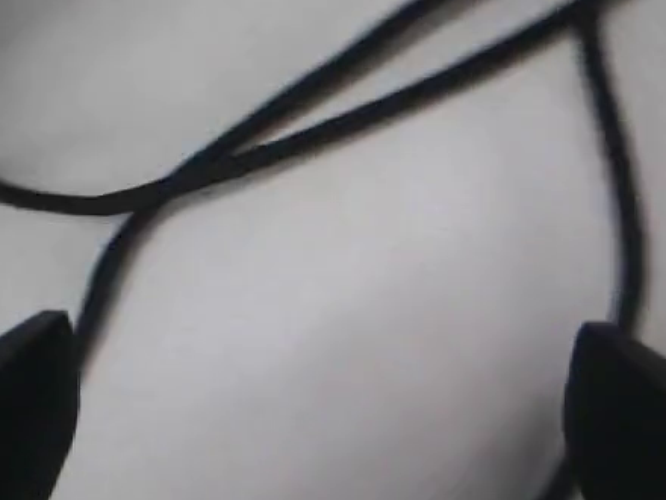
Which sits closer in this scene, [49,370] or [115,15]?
[49,370]

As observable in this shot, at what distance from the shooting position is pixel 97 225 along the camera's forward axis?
0.747 feet

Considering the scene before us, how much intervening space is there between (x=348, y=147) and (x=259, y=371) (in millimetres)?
69

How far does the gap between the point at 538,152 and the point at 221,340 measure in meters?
0.104

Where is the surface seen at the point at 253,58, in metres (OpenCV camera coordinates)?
(-0.024, -0.059, 0.224)

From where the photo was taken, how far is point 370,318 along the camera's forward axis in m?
0.212

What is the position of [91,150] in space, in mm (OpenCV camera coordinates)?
(-76, -31, 230)

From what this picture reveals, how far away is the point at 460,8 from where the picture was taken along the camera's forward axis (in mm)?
215

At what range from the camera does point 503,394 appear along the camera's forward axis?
0.205 metres

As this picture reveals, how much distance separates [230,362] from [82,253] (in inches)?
2.27

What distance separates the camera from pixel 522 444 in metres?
0.203

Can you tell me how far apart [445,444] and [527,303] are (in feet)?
0.142

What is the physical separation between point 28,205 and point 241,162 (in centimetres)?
7.0

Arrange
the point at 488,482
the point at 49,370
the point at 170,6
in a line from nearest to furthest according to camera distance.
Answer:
the point at 49,370, the point at 488,482, the point at 170,6

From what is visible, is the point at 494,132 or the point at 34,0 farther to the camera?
the point at 34,0

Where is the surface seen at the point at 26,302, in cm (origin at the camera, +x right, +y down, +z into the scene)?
(-9.4, 1.6, 22.9)

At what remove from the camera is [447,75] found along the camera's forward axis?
212mm

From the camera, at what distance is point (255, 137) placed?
0.731ft

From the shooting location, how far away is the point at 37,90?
0.773 feet

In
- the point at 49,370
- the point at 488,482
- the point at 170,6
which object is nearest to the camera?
the point at 49,370

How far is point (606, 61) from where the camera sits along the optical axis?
20.6 cm

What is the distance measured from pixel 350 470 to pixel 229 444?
3.5 centimetres
